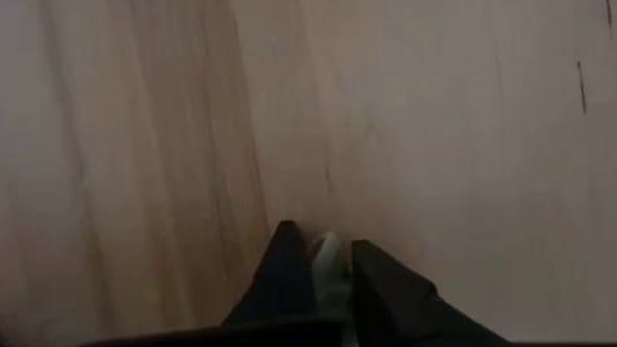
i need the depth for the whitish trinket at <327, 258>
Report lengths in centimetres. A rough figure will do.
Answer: About 10 centimetres from the camera.
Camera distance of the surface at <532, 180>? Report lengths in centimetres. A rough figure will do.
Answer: It's roughly 10 centimetres from the lens.
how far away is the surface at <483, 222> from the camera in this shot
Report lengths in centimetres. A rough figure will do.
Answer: 10 centimetres, roughly.
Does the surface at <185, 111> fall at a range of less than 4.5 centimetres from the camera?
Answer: no
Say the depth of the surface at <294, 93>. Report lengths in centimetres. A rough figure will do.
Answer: Around 10 centimetres.
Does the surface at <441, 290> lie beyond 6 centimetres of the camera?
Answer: yes
